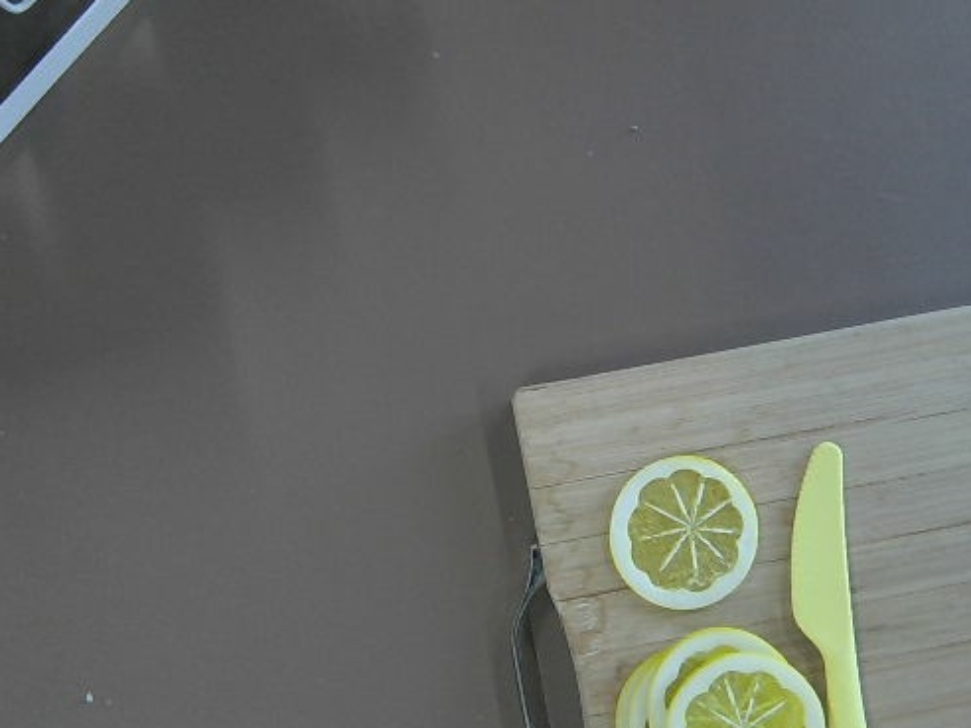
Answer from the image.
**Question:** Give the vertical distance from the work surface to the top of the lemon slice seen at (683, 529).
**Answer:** 0.7in

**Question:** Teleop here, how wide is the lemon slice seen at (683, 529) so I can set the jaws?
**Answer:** 2.3in

